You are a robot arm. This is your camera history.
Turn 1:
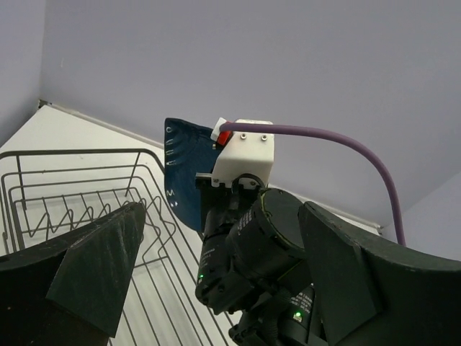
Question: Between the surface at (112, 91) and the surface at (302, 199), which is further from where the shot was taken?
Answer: The surface at (302, 199)

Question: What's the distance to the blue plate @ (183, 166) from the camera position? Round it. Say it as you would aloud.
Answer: Forty-seven centimetres

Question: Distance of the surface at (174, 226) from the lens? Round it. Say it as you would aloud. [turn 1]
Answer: Fifty-eight centimetres

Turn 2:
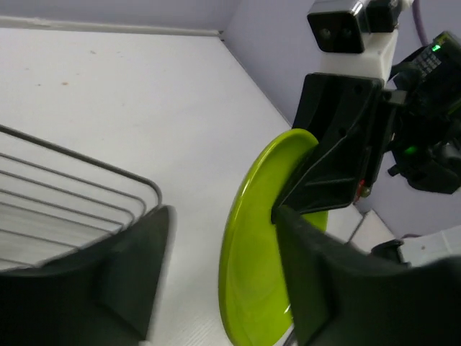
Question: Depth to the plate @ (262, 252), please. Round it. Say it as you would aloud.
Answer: Twenty centimetres

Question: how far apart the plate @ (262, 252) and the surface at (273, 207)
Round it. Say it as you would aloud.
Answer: Three centimetres

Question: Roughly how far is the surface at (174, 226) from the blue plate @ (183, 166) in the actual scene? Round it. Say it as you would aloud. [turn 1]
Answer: Seventeen centimetres

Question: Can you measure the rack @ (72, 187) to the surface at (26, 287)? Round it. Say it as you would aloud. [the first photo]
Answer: Fifty-four centimetres

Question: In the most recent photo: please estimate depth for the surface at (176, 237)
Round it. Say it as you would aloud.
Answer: Forty-four centimetres

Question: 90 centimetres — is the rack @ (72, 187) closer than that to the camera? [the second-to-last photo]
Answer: Yes

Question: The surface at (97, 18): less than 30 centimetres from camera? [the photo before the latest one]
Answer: No

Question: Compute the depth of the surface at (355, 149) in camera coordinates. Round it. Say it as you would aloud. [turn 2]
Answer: Twenty-two centimetres

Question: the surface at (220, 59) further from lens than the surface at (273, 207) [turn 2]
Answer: Yes

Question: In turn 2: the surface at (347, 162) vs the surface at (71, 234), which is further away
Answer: The surface at (71, 234)

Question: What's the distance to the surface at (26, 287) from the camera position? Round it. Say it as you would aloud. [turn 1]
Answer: Six centimetres

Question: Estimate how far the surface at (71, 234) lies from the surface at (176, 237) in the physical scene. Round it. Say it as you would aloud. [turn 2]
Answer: Fifteen centimetres

